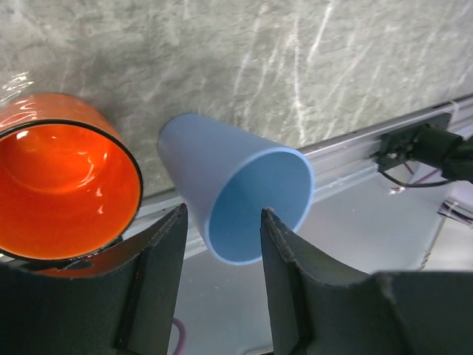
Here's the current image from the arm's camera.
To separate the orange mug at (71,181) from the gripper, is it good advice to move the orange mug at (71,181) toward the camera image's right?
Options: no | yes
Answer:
no
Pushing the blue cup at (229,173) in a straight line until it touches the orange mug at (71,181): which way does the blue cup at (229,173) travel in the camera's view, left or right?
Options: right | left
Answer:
left
